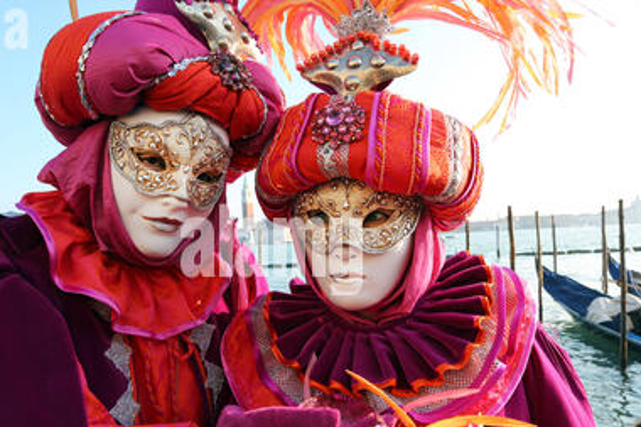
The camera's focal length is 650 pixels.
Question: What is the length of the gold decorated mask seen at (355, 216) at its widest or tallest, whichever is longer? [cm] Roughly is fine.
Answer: Around 17 cm, longest side.

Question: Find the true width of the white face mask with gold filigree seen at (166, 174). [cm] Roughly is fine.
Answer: Around 16 cm, I'd say.

